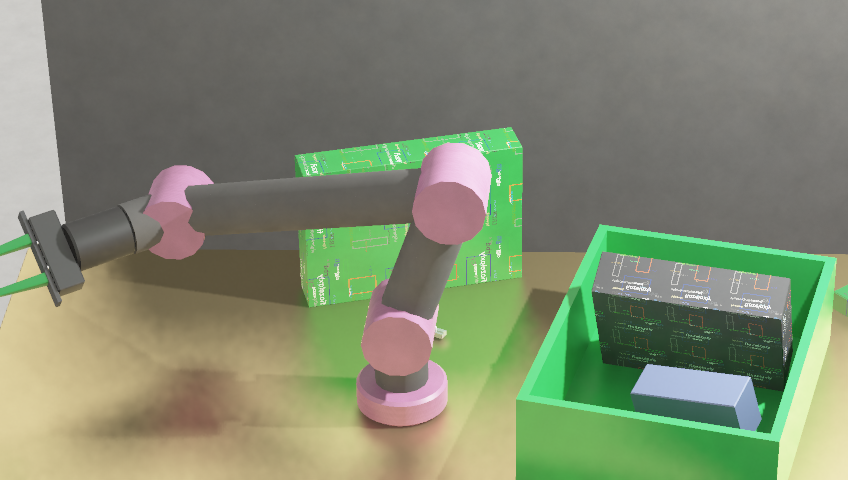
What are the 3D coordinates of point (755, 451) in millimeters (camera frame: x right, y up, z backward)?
(366, -234, -2657)

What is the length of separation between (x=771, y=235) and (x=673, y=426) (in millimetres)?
909

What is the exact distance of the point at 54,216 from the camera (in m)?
2.95

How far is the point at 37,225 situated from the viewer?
9.639ft

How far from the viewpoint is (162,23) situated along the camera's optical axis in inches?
133.41

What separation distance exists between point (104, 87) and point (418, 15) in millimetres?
467

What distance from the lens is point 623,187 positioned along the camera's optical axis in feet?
11.46

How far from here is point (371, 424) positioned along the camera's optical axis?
2.89 meters

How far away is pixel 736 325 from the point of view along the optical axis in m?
2.83

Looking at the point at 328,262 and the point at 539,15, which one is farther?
the point at 539,15

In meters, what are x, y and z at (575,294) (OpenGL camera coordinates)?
(0.183, -0.066, -2.905)

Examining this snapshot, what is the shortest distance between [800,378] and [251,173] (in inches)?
41.24

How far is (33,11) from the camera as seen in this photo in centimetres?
561.3

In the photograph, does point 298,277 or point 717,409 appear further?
point 298,277

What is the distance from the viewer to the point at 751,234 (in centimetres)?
352.6

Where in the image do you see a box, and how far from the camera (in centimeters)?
[693,318], 284.1 centimeters

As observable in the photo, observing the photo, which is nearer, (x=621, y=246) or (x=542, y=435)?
(x=542, y=435)

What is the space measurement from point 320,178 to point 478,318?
0.34 m
